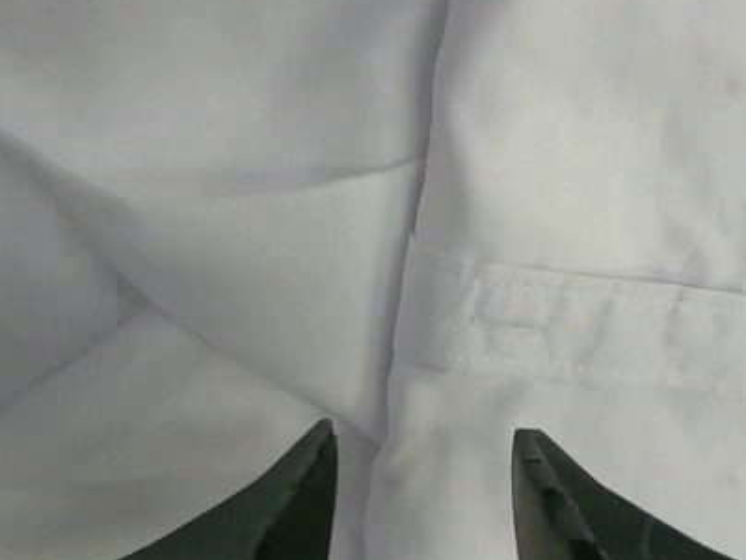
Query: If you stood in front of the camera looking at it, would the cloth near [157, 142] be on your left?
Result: no
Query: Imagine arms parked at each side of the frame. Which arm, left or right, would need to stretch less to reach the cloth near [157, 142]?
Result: left
